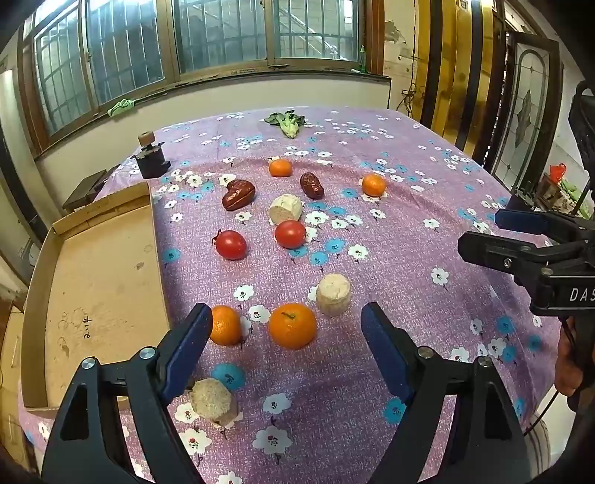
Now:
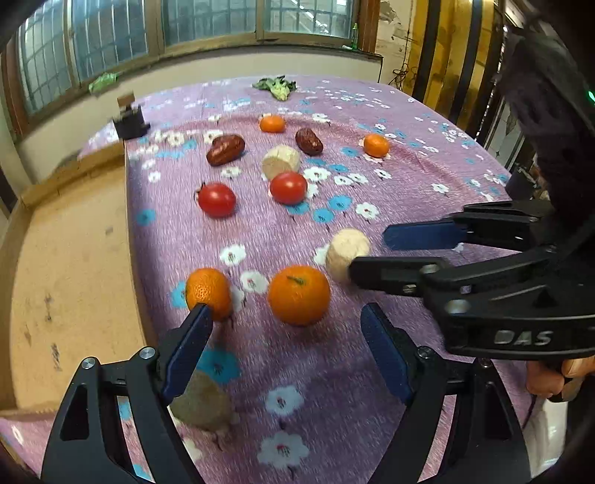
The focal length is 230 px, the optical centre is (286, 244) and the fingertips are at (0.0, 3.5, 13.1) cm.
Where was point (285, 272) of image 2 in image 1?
[282, 308]
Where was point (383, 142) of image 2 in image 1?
[380, 182]
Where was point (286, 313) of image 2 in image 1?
[281, 340]
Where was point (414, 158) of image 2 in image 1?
[409, 195]
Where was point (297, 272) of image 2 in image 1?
[291, 308]
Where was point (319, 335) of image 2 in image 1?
[307, 357]
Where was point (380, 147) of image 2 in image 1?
[376, 188]
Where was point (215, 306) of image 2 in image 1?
[229, 333]
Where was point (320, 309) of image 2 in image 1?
[308, 337]
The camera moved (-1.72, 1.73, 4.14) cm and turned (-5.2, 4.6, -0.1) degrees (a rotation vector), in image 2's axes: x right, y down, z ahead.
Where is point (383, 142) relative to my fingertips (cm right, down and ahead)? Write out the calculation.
Same point in image 1: (380, 182)
Lens distortion: too large to triangulate
Estimated depth: about 25.6 cm
Right of the camera: about 12.6 cm
Down from the camera: about -13.1 cm
Offset = (right, down, depth) - fingertips = (12.6, -13.1, 25.6) - (0.0, 3.5, 13.1) = (12.6, -16.6, 12.5) cm
Between the fingers? no
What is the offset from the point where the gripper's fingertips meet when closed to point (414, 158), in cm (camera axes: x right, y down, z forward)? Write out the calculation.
Same point in image 1: (409, 195)
Lens distortion: too large to triangulate
Estimated depth: about 25.7 cm
Right of the camera: about 17.2 cm
Down from the camera: about -11.5 cm
Offset = (right, down, depth) - fingertips = (17.2, -11.5, 25.7) - (0.0, 3.5, 13.1) = (17.2, -15.0, 12.6) cm
Between the fingers? no
